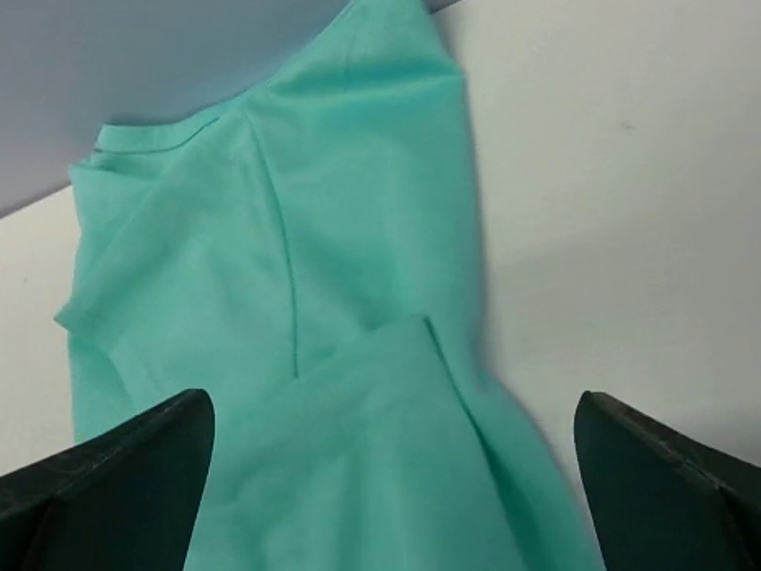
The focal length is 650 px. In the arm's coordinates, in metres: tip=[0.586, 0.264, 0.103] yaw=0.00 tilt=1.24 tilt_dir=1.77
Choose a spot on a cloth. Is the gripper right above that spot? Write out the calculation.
Cloth: at (268, 233)
Going straight down, the gripper lands at: (504, 437)
Gap right in the picture ≈ -0.101 m
Gap up in the picture ≈ 0.093 m
Picture right, in the arm's axes = (cos(yaw), sin(yaw)) = (cos(0.00), sin(0.00)) = (1.000, 0.000)
Picture up, in the arm's axes = (-sin(yaw), cos(yaw)) = (0.000, 1.000)
Move = gap right · picture right + gap up · picture up = -0.101 · (1.000, 0.000) + 0.093 · (0.000, 1.000) = (-0.101, 0.093) m
Goal = tip + move = (0.586, 0.264) + (-0.101, 0.093) = (0.485, 0.357) m
Distance to move = √((-0.101)² + 0.093²) = 0.137 m
Lined up (within 0.02 m)? 0.137 ≥ 0.02, so no
